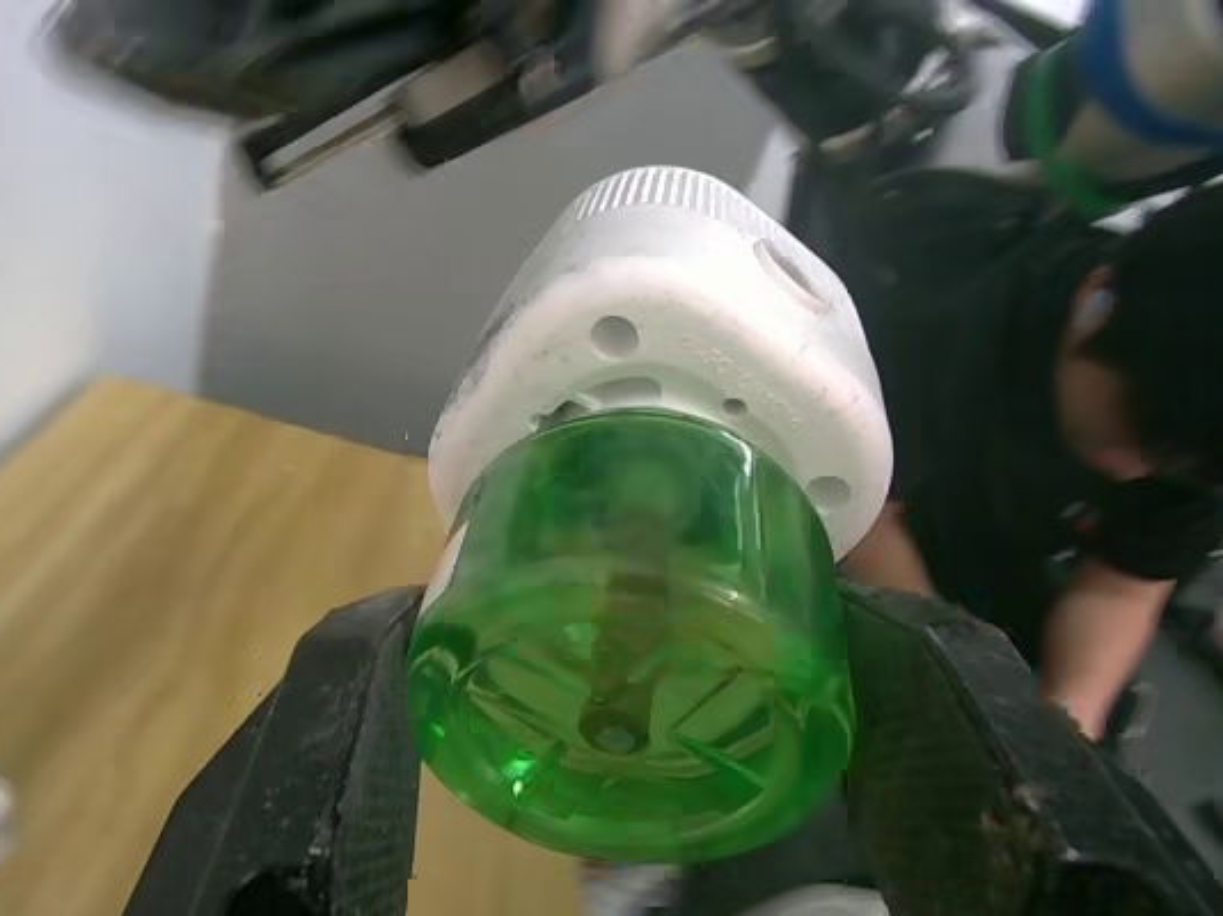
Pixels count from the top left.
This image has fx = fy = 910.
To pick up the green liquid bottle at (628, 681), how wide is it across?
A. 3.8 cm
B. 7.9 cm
A
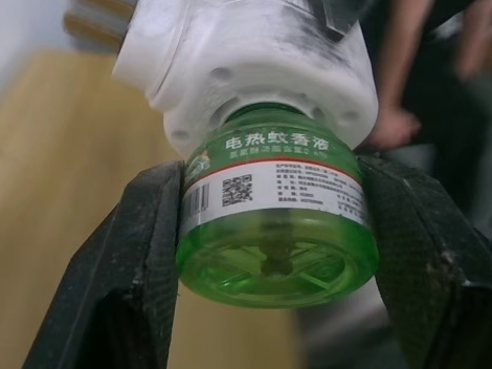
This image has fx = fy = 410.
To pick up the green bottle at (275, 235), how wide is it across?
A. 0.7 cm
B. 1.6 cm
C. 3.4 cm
C
